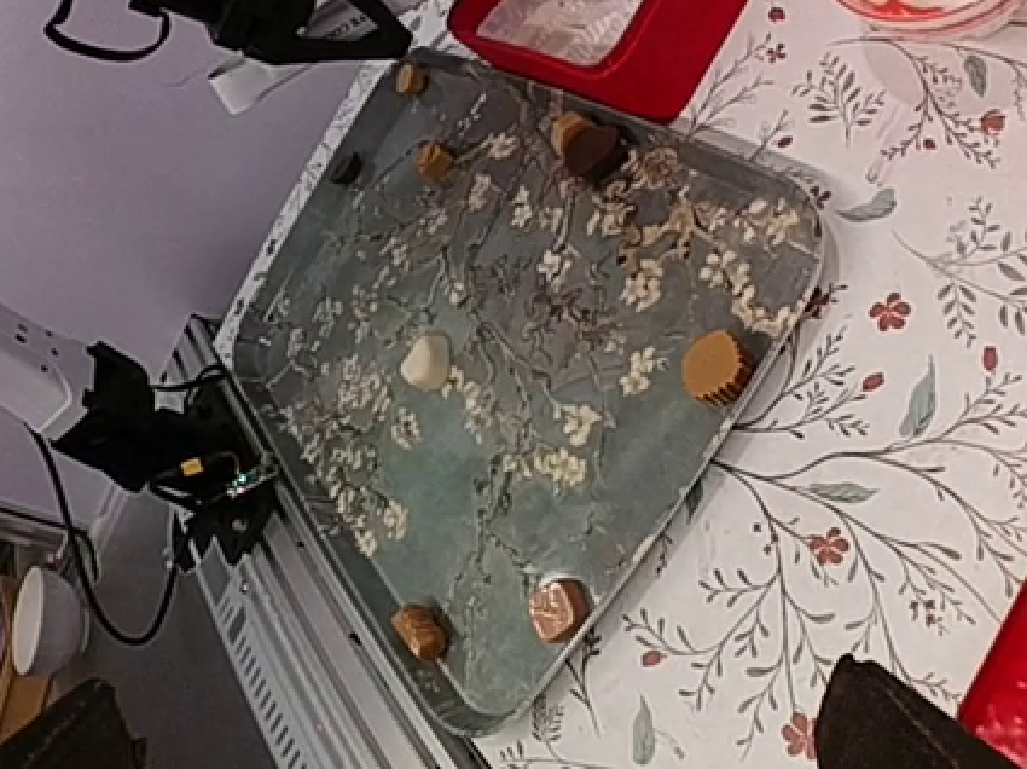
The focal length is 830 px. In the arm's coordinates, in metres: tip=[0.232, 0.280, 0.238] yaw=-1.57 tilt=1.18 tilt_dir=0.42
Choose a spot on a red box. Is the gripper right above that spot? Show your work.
Red box: pixel (660, 59)
Going straight down, the gripper lands at: (948, 701)
Gap right in the picture ≈ -0.048 m
Gap up in the picture ≈ 0.318 m
Picture right, in the arm's axes = (cos(yaw), sin(yaw)) = (cos(-1.57), sin(-1.57)) = (0.001, -1.000)
Picture up, in the arm's axes = (-sin(yaw), cos(yaw)) = (1.000, 0.001)
Move = gap right × picture right + gap up × picture up = -0.048 × (0.001, -1.000) + 0.318 × (1.000, 0.001) = (0.318, 0.048) m
New position = tip + move = (0.232, 0.280) + (0.318, 0.048) = (0.550, 0.328) m
Distance to move = √(0.318² + 0.048²) = 0.322 m
Lined up (within 0.02 m)? 0.322 ≥ 0.02, so no
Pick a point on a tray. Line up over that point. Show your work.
Tray: pixel (564, 443)
Going straight down, the gripper lands at: (948, 701)
Gap right in the picture ≈ -0.157 m
Gap up in the picture ≈ 0.151 m
Picture right, in the arm's axes = (cos(yaw), sin(yaw)) = (cos(-1.57), sin(-1.57)) = (0.001, -1.000)
Picture up, in the arm's axes = (-sin(yaw), cos(yaw)) = (1.000, 0.001)
Move = gap right × picture right + gap up × picture up = -0.157 × (0.001, -1.000) + 0.151 × (1.000, 0.001) = (0.151, 0.157) m
New position = tip + move = (0.232, 0.280) + (0.151, 0.157) = (0.383, 0.437) m
Distance to move = √(0.151² + 0.157²) = 0.218 m
Lined up to begin with (within 0.02 m)? 0.218 ≥ 0.02, so no
